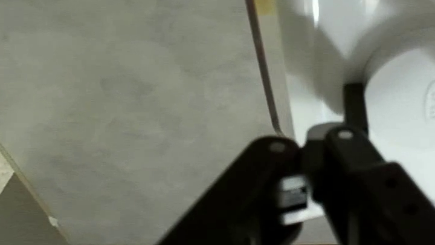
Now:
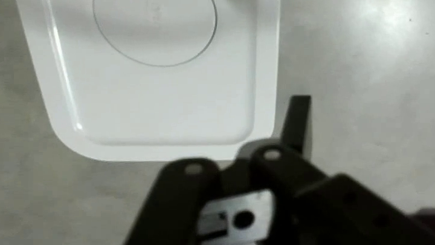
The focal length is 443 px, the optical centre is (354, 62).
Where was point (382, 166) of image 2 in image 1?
out of view
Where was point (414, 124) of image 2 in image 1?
out of view
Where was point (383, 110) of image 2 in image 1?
out of view
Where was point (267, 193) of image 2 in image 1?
on the gripper
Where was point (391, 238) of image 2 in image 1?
on the gripper
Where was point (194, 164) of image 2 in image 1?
on the gripper
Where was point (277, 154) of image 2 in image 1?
on the gripper
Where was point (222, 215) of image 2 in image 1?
on the gripper
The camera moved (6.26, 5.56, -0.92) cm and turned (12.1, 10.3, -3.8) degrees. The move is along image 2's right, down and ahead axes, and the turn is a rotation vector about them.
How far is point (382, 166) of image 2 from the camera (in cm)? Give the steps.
In image 1: out of view, so can't triangulate
Depth by eye ~ 46.8 cm
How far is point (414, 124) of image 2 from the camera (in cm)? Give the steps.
In image 1: out of view, so can't triangulate
Depth by eye ~ 44.6 cm
